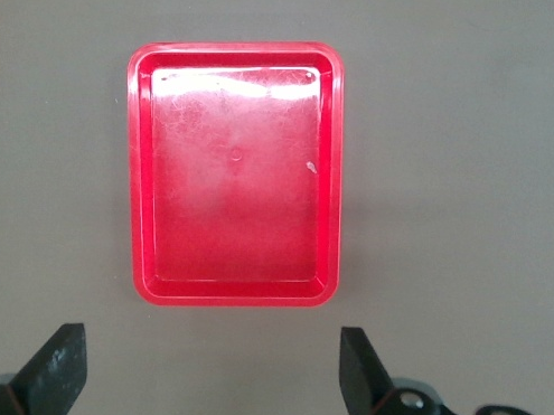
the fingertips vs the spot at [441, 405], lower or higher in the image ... higher
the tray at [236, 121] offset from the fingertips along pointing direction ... 41.4 cm
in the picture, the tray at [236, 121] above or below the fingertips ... above
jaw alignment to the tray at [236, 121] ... 0.3 cm right and 8.7 cm up
